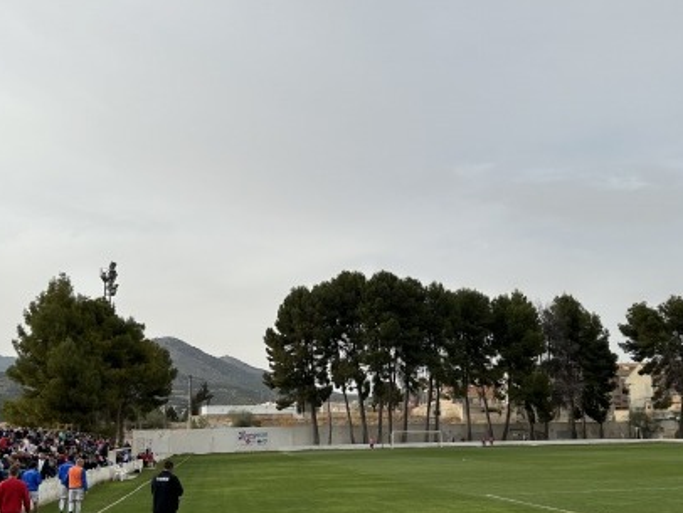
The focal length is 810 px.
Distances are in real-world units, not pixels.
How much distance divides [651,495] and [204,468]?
111ft

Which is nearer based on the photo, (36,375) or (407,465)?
(407,465)

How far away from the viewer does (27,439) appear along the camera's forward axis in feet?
128

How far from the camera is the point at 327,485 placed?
110 ft

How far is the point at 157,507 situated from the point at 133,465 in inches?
1553

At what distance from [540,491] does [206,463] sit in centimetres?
3830

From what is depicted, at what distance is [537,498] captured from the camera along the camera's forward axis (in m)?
24.8

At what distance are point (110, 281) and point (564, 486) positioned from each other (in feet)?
171

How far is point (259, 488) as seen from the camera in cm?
3261

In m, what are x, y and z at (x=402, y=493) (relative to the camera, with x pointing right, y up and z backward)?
(2.17, -8.37, -28.14)

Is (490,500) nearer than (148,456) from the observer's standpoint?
Yes

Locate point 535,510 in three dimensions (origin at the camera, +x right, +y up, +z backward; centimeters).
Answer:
(519, -679, -2128)

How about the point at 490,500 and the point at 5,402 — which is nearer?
the point at 490,500

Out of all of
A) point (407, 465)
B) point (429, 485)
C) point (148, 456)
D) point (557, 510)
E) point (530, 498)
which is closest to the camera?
point (557, 510)

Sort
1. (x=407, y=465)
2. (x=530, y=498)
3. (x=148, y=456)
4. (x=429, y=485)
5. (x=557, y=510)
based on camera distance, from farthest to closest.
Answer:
(x=148, y=456), (x=407, y=465), (x=429, y=485), (x=530, y=498), (x=557, y=510)

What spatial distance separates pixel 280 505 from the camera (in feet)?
81.9

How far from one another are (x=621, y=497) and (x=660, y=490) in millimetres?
2796

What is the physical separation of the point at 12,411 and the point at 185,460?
15.3 m

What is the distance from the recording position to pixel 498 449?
7579 cm

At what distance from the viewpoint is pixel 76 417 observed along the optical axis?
65.2m

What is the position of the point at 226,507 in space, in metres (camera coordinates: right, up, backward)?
(-3.60, -7.84, -24.95)

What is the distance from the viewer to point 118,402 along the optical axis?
7897 centimetres

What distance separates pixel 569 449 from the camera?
7192 centimetres
